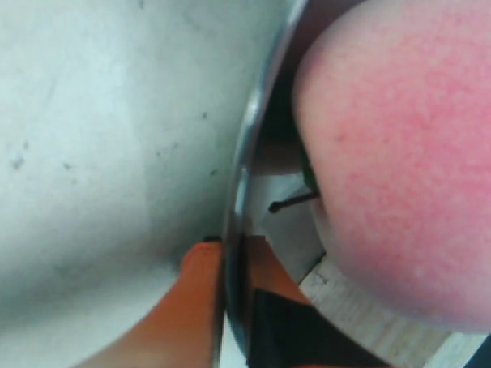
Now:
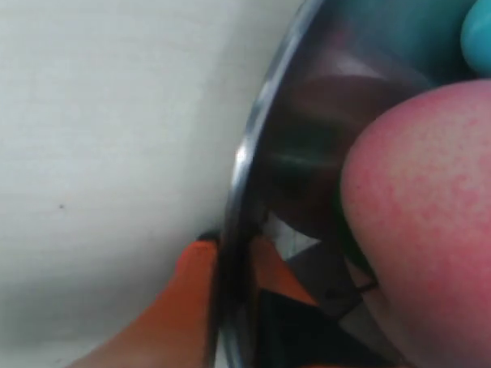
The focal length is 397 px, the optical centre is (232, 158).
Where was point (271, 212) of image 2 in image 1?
moved
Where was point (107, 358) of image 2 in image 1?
on the gripper
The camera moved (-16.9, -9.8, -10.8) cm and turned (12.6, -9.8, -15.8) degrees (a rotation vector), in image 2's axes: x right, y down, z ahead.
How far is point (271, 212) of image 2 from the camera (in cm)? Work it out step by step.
Same point in image 1: it moved, so can't triangulate
Depth by eye ≈ 11.7 cm
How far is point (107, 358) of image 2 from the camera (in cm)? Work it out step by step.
Same point in image 1: it moves with the camera, so can't triangulate
Depth by eye ≈ 6.1 cm
